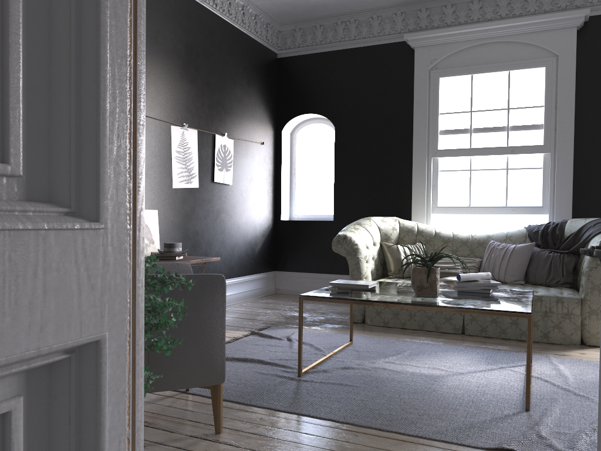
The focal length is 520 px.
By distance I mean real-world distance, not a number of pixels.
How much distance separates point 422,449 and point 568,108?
16.3ft

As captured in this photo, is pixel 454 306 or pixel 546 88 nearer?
pixel 454 306

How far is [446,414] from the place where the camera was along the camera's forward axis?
2.87m

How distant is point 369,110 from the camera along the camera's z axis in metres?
7.08

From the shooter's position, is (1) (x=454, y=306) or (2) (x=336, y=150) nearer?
(1) (x=454, y=306)

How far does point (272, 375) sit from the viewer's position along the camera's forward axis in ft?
11.7

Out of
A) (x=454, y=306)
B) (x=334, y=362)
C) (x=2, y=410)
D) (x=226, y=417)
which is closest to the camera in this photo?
(x=2, y=410)

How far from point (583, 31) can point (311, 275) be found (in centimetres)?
451

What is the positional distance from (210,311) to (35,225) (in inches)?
74.3

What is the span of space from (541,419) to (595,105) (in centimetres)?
454

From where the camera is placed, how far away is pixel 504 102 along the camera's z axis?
629 centimetres

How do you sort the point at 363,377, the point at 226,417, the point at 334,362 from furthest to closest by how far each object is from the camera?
1. the point at 334,362
2. the point at 363,377
3. the point at 226,417

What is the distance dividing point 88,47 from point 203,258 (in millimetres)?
4159

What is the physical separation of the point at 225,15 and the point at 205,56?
2.33 feet

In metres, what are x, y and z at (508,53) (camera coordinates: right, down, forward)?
(2.50, -2.20, 6.26)

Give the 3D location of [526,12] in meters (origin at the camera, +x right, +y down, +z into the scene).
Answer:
(2.70, -2.67, 6.22)

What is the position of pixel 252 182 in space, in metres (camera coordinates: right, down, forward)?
(-0.65, -0.72, 7.08)

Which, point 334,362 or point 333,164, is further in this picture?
point 333,164

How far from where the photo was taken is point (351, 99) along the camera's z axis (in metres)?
7.19

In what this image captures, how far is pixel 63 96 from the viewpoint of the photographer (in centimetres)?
73

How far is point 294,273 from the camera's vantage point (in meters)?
7.59

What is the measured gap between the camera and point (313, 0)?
263 inches

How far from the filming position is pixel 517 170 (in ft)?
20.6
